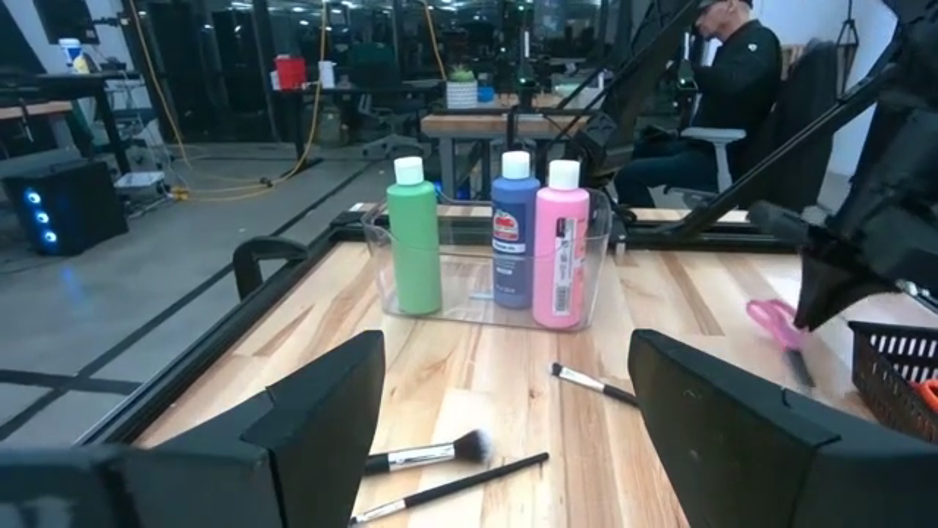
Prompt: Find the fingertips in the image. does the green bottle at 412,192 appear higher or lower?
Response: higher

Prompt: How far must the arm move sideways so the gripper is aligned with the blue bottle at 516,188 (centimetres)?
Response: 3.0 centimetres right

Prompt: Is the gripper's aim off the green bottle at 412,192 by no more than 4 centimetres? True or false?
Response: false

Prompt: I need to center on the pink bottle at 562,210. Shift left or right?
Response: right

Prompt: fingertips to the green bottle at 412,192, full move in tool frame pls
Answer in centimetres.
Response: 6.9 centimetres left, 3.3 centimetres down and 35.9 centimetres forward

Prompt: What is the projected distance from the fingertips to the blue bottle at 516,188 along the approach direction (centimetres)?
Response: about 34.6 centimetres

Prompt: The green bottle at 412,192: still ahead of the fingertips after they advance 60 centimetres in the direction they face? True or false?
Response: false

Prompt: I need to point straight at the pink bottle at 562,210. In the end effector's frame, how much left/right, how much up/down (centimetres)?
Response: 6.7 centimetres right and 3.9 centimetres down

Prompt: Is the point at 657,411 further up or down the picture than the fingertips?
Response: down

